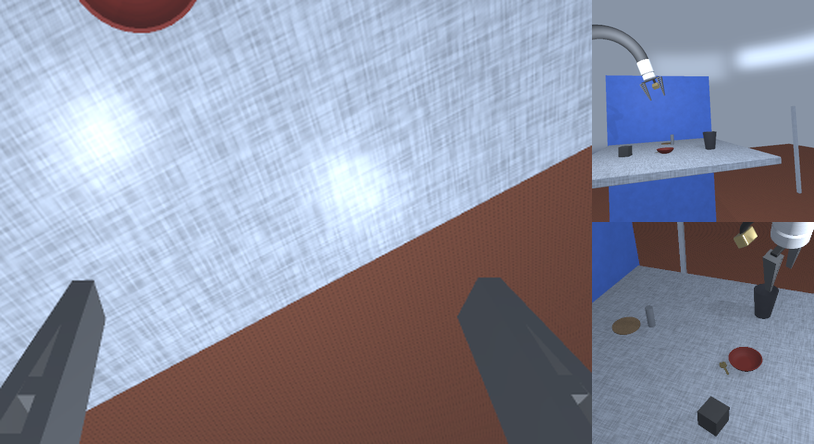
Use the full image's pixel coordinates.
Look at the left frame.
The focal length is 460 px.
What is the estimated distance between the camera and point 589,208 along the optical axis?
6.982ft

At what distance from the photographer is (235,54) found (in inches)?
14.21

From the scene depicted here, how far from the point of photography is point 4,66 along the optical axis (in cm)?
29.4

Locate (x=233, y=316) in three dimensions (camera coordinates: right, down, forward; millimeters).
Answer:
(-72, 105, 494)

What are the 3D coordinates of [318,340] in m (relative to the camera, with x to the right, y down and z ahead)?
(0.076, 0.477, 1.870)

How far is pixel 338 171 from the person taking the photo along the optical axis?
1.499 ft

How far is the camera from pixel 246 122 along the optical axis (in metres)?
0.392

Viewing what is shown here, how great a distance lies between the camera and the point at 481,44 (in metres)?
0.453

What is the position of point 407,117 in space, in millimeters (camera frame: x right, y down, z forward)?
(101, -98, 459)

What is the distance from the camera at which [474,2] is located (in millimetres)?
429

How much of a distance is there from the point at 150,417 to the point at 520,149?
5.441 ft

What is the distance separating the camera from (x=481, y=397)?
2.612m

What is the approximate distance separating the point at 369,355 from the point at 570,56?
5.620ft

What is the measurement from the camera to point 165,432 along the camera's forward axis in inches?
70.37
